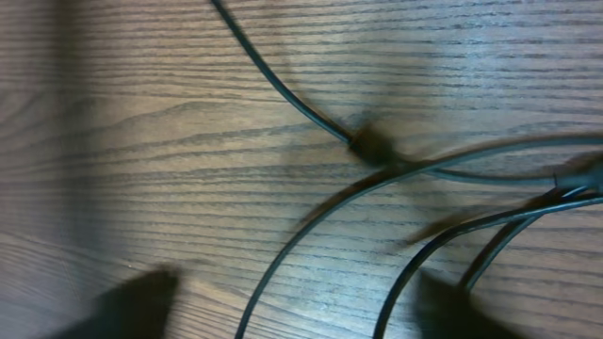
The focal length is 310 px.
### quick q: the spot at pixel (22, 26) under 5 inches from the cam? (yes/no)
no

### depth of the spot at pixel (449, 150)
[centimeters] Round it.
Somewhere near 14 centimeters.

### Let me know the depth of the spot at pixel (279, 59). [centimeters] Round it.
That's 16 centimeters.

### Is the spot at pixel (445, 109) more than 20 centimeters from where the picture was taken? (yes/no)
no

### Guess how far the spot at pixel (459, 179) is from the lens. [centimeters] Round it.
Looks like 14 centimeters.

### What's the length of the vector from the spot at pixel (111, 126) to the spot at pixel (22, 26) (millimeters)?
I'd say 92 millimeters.

